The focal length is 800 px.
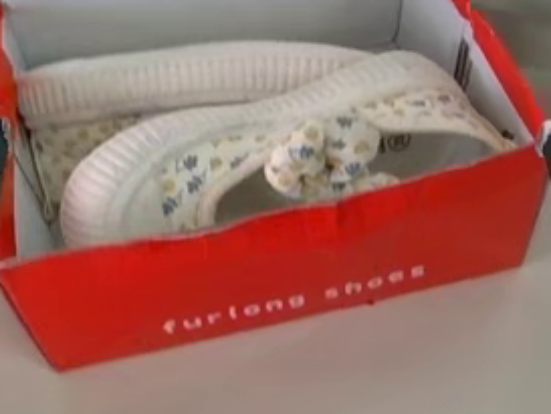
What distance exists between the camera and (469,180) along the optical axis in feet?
0.823

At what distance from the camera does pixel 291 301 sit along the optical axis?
284mm

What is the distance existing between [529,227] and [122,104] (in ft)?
0.514

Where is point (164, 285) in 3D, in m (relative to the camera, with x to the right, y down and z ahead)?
(-0.036, 0.025, 0.258)

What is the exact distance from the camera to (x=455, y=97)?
287 millimetres

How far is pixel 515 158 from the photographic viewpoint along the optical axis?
249 millimetres

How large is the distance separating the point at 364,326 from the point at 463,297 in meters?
0.037

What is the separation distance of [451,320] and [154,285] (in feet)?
0.355

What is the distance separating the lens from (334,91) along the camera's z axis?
0.949ft

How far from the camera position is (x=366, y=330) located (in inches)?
11.60

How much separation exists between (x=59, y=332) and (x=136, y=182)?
0.183 feet

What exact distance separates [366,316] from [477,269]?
0.043 metres

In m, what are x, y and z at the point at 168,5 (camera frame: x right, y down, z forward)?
(-0.046, -0.087, 0.331)

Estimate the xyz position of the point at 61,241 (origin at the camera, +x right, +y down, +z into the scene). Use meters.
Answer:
(-0.082, 0.013, 0.302)

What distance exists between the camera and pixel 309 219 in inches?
9.74

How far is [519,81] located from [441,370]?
10.1 centimetres

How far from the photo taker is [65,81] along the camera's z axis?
1.003ft

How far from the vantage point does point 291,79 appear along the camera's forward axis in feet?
1.018
